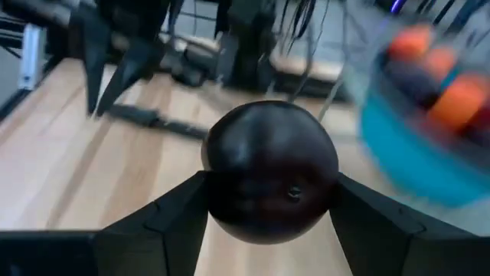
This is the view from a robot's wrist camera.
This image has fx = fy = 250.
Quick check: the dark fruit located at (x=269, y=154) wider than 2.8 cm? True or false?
True
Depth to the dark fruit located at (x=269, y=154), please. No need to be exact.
The depth is 8 cm.
